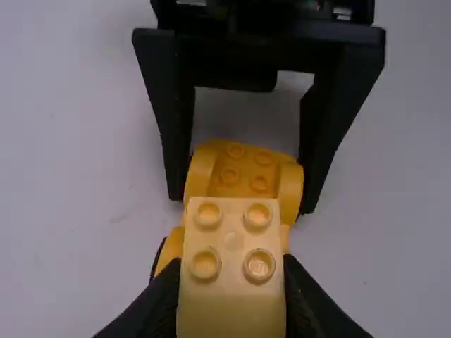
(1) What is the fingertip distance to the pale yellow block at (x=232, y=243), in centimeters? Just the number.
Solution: 1.4
